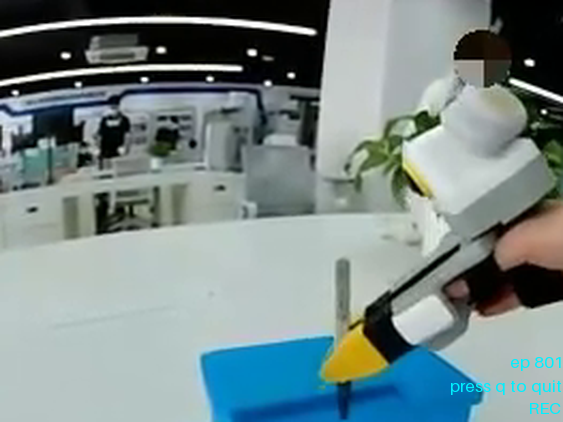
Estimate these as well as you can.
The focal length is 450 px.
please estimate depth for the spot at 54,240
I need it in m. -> 2.39 metres.
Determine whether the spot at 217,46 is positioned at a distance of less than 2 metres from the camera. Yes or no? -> No.
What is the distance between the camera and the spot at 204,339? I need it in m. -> 0.47 metres.
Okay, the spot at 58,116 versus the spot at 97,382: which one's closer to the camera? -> The spot at 97,382.
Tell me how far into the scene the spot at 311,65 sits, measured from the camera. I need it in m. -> 5.05 metres.
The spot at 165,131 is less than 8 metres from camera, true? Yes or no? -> Yes.
